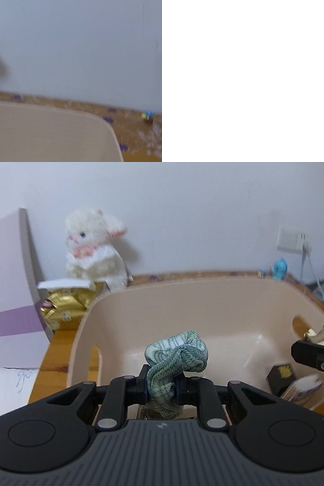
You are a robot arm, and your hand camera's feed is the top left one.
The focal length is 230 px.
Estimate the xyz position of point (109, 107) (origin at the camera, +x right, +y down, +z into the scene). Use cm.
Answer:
(7.7, 6.9, 60.8)

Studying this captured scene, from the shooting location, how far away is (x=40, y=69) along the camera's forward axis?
602 mm

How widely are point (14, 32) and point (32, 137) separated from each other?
347mm

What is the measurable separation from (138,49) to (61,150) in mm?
362

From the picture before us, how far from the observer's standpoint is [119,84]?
607mm

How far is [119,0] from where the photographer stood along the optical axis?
0.536 m

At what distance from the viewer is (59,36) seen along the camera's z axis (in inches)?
22.52

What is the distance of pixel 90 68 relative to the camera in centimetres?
59.5

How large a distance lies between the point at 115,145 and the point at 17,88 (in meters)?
0.436

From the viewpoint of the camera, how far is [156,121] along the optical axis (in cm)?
57.6

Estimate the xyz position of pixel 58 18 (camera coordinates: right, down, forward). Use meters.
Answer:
(-0.051, -0.155, 0.556)

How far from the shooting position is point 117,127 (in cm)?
51.9

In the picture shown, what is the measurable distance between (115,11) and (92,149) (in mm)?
367

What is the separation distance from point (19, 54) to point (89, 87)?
20.5 centimetres

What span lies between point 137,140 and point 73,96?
0.724ft

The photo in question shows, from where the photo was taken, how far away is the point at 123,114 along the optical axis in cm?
58.3

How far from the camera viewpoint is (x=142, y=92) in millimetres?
611

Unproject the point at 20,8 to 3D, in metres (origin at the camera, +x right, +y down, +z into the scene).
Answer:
(-0.143, -0.187, 0.548)
